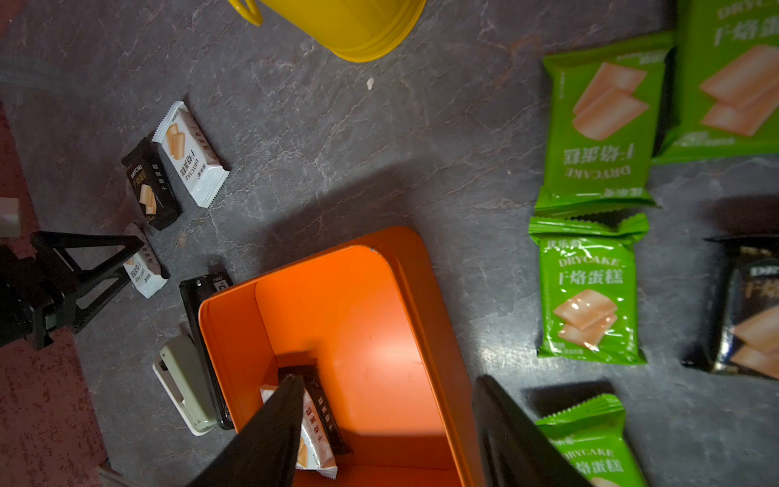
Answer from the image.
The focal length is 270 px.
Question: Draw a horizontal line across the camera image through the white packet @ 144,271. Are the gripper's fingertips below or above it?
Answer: below

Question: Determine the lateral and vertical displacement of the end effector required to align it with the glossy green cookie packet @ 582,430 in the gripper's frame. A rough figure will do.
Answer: 12 cm to the right, 8 cm down

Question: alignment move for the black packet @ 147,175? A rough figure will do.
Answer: 26 cm to the left, 1 cm up

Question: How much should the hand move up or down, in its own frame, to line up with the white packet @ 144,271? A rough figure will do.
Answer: 9 cm down

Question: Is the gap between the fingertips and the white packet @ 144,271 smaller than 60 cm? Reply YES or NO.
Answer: YES

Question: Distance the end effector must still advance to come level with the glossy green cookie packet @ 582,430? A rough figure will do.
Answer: 4 cm

